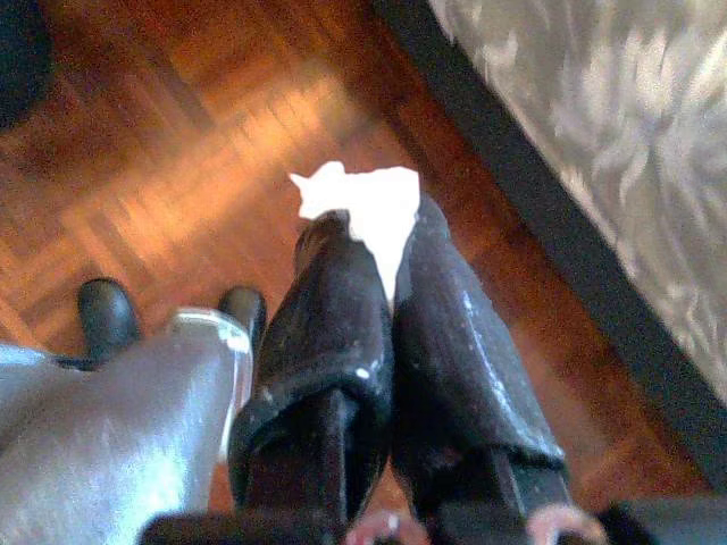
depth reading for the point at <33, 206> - 62.2 centimeters
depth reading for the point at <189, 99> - 63.6 centimeters
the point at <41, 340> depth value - 62.4 centimeters
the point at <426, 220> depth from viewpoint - 7.3 centimeters
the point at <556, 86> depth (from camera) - 44.6 centimeters
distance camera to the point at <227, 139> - 64.9 centimeters
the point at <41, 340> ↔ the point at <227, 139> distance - 37.6 centimeters
